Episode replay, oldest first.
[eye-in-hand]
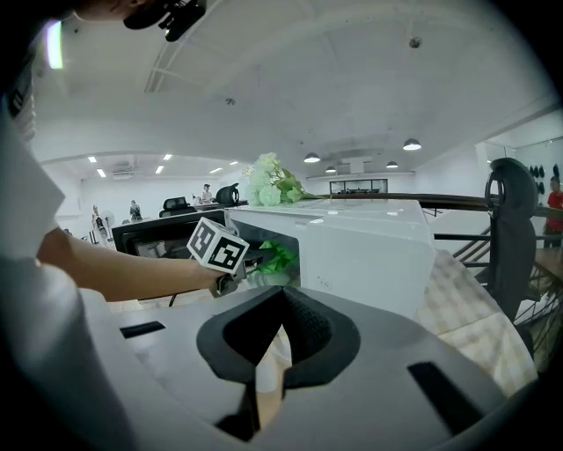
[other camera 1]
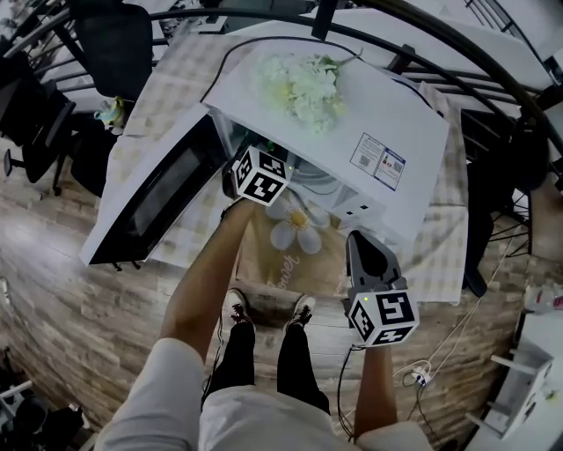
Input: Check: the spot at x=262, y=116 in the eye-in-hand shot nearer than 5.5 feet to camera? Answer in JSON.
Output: {"answer": false}
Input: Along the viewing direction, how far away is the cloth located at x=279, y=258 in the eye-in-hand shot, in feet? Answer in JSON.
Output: {"answer_ft": 1.2}
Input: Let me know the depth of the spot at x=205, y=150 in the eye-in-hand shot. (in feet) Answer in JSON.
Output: {"answer_ft": 9.0}
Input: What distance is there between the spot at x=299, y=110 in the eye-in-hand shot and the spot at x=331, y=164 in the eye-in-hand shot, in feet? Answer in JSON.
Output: {"answer_ft": 11.3}
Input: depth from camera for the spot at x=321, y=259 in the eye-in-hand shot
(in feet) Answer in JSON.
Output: {"answer_ft": 0.3}
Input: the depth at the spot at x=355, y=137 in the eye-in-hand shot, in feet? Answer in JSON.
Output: {"answer_ft": 12.6}
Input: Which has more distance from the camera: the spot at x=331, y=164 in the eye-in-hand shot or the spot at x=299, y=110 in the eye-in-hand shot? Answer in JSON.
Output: {"answer": "spot at x=331, y=164 in the eye-in-hand shot"}
